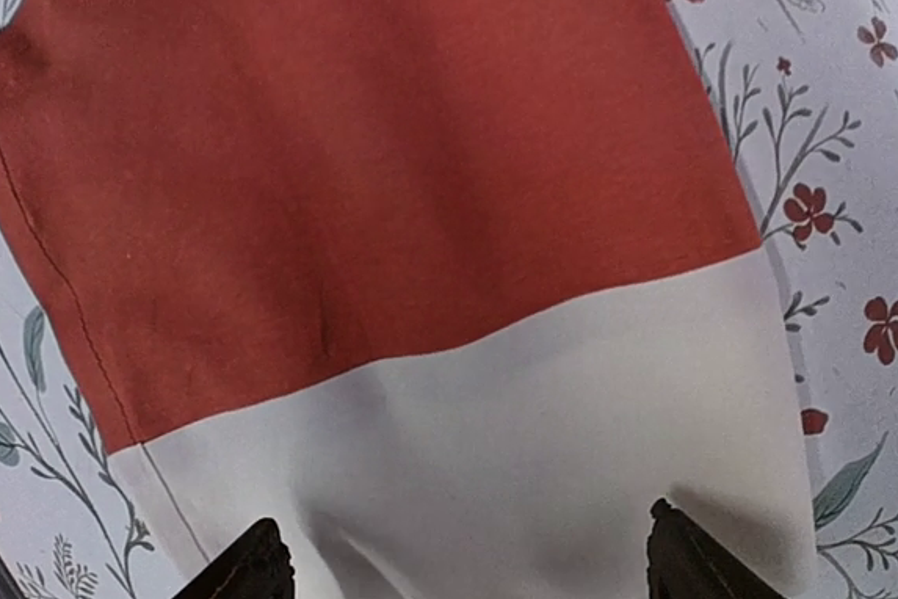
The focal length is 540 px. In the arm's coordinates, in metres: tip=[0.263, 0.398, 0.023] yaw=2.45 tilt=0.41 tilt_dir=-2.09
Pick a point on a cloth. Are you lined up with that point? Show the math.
Cloth: at (394, 264)
Where the gripper would land: (472, 519)
Error right in the image ≈ -0.013 m
Error up in the image ≈ 0.054 m
Image right, in the arm's axes = (cos(yaw), sin(yaw)) = (cos(2.45), sin(2.45)) = (-0.770, 0.638)
Image up, in the arm's axes = (-sin(yaw), cos(yaw)) = (-0.638, -0.770)
Move = error right · image right + error up · image up = -0.013 · (-0.770, 0.638) + 0.054 · (-0.638, -0.770) = (-0.024, -0.050) m
New position = tip + move = (0.263, 0.398) + (-0.024, -0.050) = (0.239, 0.348) m
Distance to move = √((-0.024)² + (-0.050)²) = 0.055 m
Lined up (within 0.02 m)? 0.055 ≥ 0.02, so no
